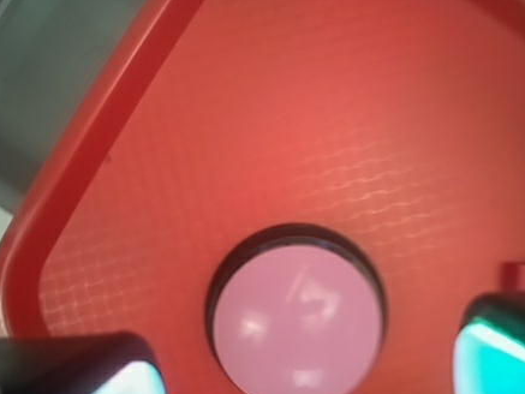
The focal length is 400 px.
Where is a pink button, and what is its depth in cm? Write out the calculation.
Position in the image: (298, 316)
Endpoints: (238, 386), (356, 268)
Size in the image = sqrt((356 - 238)^2 + (386 - 268)^2) = 167 px
Physical size: about 6.9 cm
Depth = focal length * physical size / size in the image = 400 * 6.9 / 167 = 16.5 cm
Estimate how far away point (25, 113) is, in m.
0.232
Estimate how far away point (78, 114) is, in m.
0.176
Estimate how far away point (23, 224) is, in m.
0.173
